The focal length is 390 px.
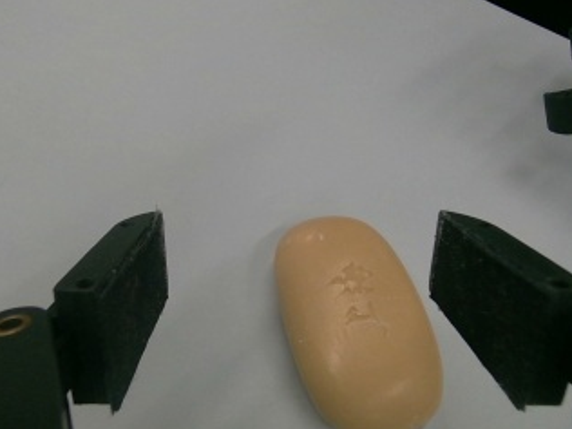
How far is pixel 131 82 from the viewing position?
0.25 m

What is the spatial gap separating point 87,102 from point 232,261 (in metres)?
0.14

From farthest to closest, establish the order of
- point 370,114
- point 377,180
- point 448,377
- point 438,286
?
point 370,114, point 377,180, point 448,377, point 438,286

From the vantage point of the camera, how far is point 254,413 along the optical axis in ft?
0.49

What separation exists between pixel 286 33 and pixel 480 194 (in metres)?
0.18

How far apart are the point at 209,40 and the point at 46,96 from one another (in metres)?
0.12

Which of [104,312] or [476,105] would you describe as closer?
[104,312]

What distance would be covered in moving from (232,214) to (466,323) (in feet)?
0.43

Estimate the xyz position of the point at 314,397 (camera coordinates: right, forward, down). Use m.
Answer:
(0.010, 0.142, 0.066)

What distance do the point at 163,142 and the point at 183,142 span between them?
0.45 inches

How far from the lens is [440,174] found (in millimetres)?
233

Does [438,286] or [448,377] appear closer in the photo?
[438,286]

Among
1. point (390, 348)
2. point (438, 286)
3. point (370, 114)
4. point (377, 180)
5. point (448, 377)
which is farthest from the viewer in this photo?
point (370, 114)

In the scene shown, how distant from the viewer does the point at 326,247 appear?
0.17 metres

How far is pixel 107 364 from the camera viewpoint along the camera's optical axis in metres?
0.07

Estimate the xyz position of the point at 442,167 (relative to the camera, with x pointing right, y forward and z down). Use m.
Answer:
(0.091, 0.236, -0.027)

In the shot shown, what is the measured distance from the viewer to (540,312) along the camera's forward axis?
0.232ft

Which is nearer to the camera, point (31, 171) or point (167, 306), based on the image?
point (167, 306)

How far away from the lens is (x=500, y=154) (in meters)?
0.25

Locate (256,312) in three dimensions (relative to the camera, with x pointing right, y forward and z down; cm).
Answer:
(-1.3, 17.1, 4.3)

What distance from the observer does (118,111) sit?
231 millimetres

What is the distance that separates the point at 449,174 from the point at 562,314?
17.6cm

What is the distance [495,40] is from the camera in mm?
326
